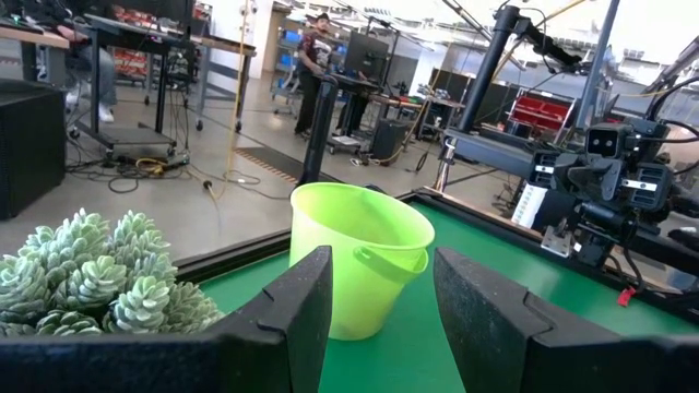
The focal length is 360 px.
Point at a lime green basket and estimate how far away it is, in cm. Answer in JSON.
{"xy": [351, 218], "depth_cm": 42.9}
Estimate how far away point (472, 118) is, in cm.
116.7
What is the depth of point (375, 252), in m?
0.29
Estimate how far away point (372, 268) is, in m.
0.30
